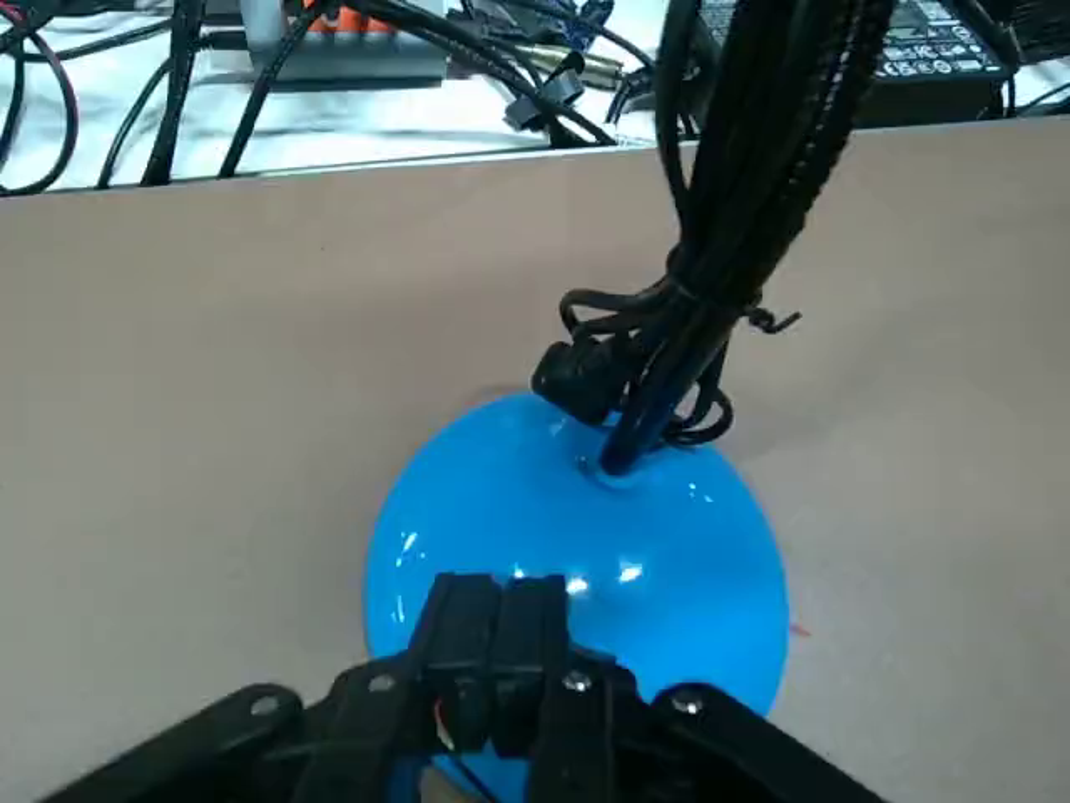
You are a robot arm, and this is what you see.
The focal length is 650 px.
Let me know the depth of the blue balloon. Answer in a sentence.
The blue balloon sits about 21.7 cm away.
